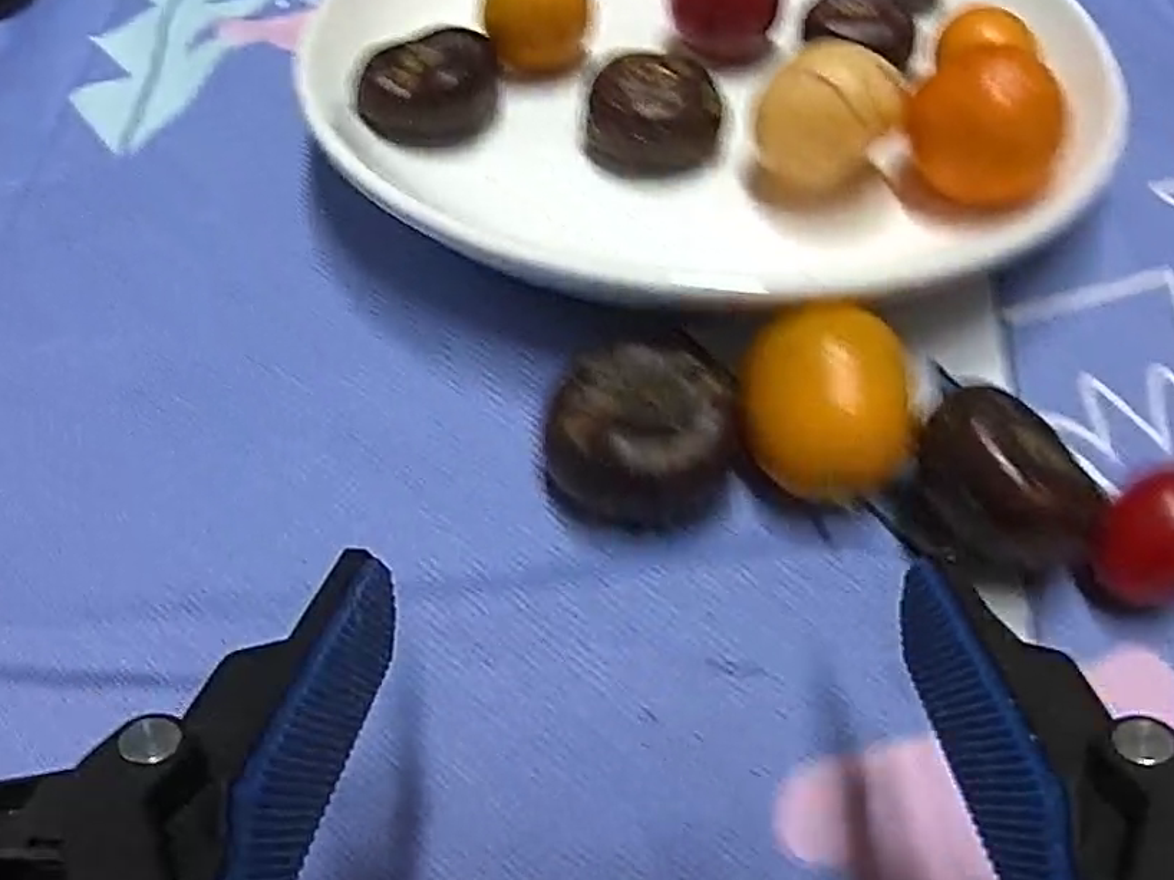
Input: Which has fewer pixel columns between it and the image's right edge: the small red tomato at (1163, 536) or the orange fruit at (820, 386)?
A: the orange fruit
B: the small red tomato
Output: B
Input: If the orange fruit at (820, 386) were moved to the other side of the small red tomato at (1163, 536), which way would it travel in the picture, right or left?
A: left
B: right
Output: B
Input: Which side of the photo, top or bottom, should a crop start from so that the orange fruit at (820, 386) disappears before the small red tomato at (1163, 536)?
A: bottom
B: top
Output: B
